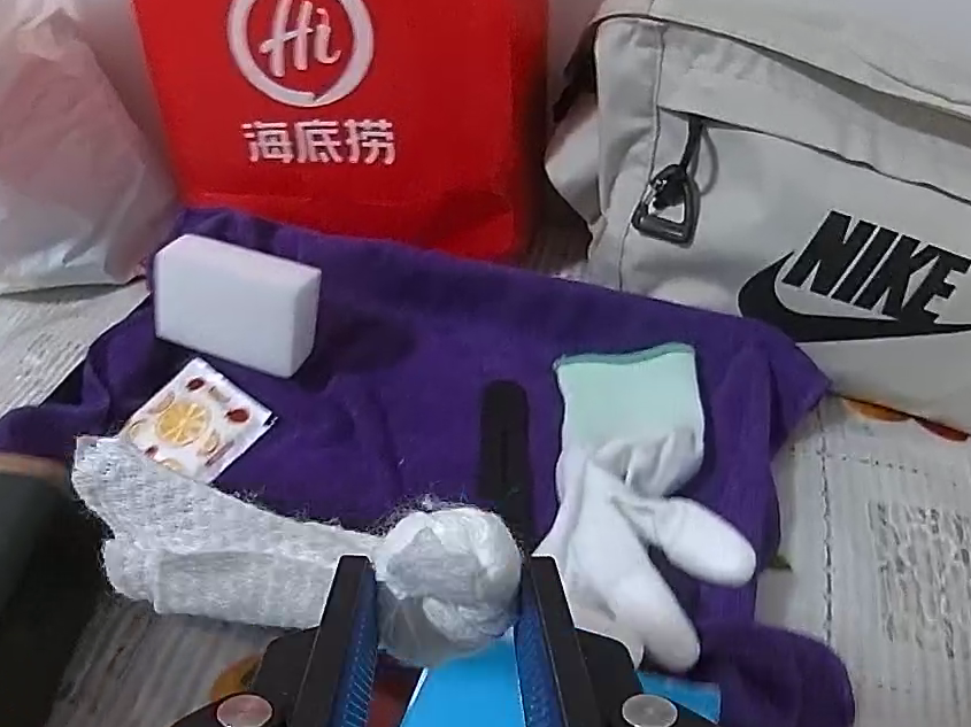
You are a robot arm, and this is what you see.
Operator: Would pushing the white glove to the left, as seen from the camera, move it toward the white sponge?
Robot: Yes
Operator: Looking through the camera, which side of the white glove does the fruit-print sachet located at <192, 430> not sit on, left or right?
Robot: Right
Operator: If a loop walks image rows from top to bottom, which of the white sponge or the fruit-print sachet located at <192, 430> does it hit last?
Robot: The fruit-print sachet
Operator: Pushed sideways the long way to the frame's border, which border does the white sponge hit, left or right?
Robot: Right
Operator: If this photo were rotated 360 degrees, which side would the fruit-print sachet located at <192, 430> be on, left or right?
Robot: Left
